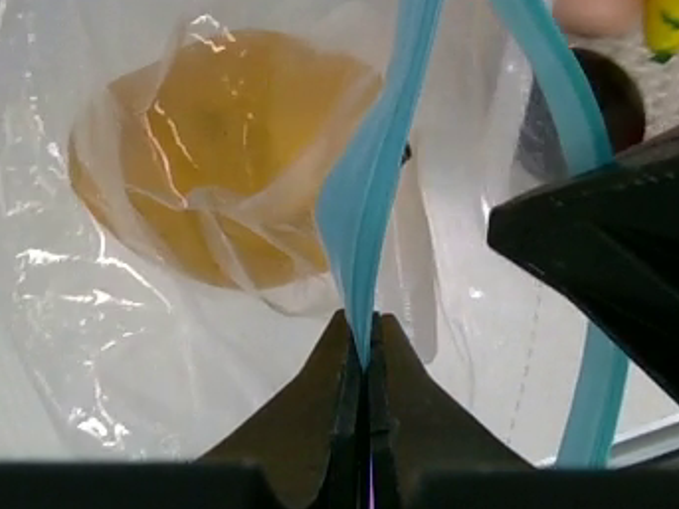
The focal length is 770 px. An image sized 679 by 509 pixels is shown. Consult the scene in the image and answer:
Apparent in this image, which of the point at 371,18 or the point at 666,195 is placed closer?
the point at 666,195

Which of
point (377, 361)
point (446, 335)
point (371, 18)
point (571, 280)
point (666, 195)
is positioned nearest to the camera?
point (377, 361)

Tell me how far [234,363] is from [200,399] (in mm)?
27

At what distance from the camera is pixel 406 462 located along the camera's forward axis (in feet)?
0.258

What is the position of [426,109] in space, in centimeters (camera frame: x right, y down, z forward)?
(4.5, -7.3, 38.9)

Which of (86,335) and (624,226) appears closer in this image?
(624,226)

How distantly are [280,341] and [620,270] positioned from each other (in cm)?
26.1

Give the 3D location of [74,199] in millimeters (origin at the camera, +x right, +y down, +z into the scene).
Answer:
(-129, -27, 382)

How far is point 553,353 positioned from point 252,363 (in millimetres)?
168

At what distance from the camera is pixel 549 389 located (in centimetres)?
43.7

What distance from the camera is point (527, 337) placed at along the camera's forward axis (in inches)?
16.84

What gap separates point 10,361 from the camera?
39.9cm

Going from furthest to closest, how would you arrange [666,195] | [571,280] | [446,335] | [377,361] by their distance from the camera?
[446,335], [571,280], [666,195], [377,361]

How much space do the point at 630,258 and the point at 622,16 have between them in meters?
0.216

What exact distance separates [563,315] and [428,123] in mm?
134

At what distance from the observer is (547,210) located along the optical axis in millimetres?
181

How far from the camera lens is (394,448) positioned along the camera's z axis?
0.273ft

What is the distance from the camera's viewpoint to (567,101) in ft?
0.562

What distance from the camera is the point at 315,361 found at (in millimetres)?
116

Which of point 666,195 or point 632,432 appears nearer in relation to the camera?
point 666,195

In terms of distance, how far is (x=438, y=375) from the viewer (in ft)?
1.396

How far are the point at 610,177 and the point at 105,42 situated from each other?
0.909 ft

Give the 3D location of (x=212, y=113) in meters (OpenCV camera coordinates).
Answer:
(-0.061, -0.068, 0.376)
